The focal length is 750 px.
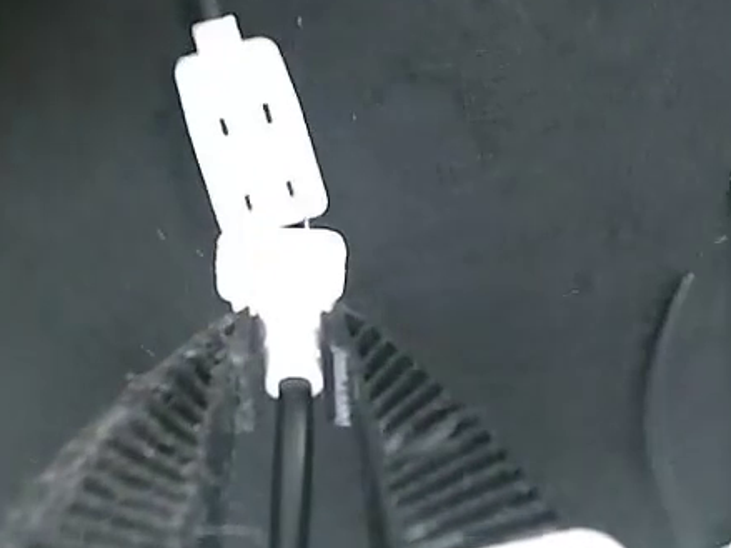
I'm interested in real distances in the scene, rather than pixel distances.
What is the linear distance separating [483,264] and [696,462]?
129 millimetres

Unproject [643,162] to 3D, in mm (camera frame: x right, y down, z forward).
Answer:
(93, -37, 255)

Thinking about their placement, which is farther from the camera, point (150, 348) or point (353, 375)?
point (150, 348)

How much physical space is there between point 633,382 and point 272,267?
0.19 metres

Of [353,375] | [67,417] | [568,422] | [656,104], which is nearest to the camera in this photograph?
[353,375]

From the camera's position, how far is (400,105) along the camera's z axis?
0.23m

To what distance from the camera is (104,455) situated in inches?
3.56

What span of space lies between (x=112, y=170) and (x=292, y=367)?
109 mm

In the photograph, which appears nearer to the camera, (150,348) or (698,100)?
(150,348)

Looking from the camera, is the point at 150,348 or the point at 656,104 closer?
the point at 150,348

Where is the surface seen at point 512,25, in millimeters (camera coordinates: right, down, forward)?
(44, -75, 227)

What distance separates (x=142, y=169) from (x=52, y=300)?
4.5 cm

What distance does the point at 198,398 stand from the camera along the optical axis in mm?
103

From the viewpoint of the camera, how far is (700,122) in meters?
0.26

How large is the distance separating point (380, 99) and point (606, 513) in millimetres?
184

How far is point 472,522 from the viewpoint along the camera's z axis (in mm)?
85

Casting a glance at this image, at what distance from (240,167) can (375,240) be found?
53 millimetres

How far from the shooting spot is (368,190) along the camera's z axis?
0.23m

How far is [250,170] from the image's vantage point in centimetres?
20.3

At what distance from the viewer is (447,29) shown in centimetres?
22.1

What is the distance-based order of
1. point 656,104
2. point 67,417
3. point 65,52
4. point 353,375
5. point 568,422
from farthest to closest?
point 568,422 → point 656,104 → point 67,417 → point 65,52 → point 353,375

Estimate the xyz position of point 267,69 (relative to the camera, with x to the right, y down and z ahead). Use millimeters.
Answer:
(-26, -55, 200)

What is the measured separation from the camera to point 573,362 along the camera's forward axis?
0.27m
